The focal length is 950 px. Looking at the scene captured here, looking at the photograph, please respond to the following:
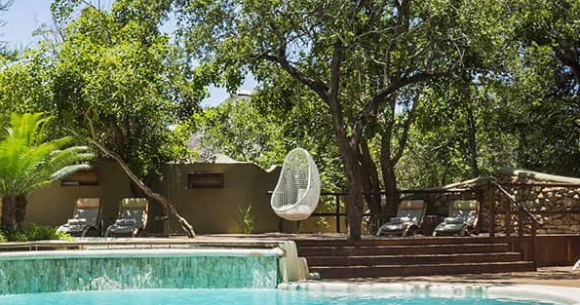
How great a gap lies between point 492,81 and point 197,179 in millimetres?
6921

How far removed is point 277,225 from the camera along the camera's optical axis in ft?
73.8

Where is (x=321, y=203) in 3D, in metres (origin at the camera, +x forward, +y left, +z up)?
(23.82, -0.75, -1.25)

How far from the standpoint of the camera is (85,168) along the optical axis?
19.0m

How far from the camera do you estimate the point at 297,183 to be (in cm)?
1765

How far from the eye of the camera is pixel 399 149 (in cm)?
2271

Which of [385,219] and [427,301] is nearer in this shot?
[427,301]

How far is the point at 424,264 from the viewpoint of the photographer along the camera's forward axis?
49.9 feet

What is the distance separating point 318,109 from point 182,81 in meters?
3.65

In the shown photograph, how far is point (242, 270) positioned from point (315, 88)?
4.50 metres

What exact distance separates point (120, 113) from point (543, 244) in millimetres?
8566

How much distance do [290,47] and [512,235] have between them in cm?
530

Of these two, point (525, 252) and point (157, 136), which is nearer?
point (525, 252)

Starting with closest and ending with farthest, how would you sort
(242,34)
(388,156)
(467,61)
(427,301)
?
(427,301) → (242,34) → (467,61) → (388,156)

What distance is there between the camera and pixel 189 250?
14496 millimetres

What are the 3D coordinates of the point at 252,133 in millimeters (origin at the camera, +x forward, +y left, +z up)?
(24350, 967, 481)

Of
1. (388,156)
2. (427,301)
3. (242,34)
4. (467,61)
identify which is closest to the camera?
(427,301)

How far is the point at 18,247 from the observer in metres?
14.2

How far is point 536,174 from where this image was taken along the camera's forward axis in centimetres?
1824

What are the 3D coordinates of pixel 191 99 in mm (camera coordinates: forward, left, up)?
(21201, 2224, 1185)

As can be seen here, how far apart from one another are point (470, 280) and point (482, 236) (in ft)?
11.1

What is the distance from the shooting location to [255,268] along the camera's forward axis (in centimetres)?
1420

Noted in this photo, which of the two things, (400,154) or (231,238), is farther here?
(400,154)
